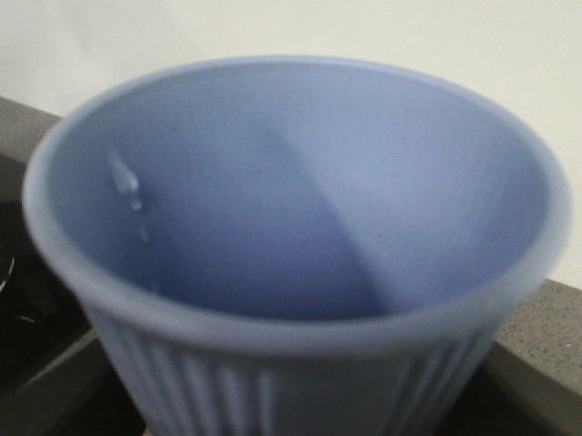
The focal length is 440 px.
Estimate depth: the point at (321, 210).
12.6 cm
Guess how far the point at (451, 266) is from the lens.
10.1 cm
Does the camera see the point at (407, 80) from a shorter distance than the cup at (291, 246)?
Yes
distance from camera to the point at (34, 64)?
54.6 cm
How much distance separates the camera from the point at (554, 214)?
6.8 cm
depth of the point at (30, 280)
33.3 cm
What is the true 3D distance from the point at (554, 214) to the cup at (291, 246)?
7.6 cm
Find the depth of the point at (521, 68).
31.1 cm
